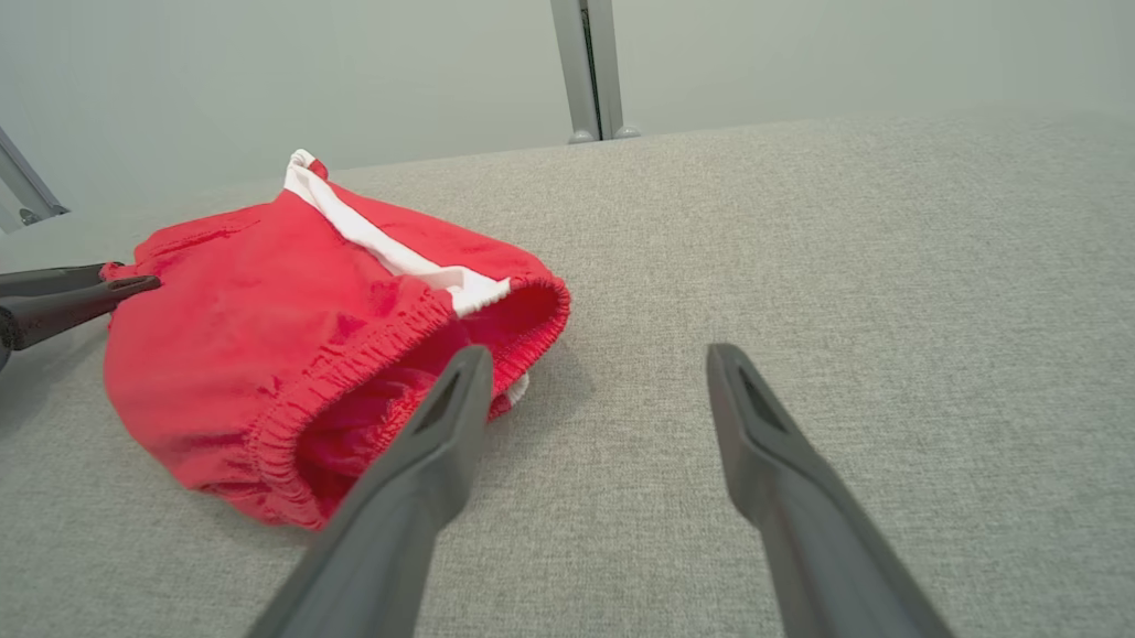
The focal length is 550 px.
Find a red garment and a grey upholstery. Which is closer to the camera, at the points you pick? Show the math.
Red garment: at (277, 356), depth ≈ 19.8 cm
Grey upholstery: at (988, 279), depth ≈ 24.4 cm
Depths: 19.8 < 24.4
Answer: red garment
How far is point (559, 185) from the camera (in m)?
0.375
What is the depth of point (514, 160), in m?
0.440
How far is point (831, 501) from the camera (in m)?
0.072
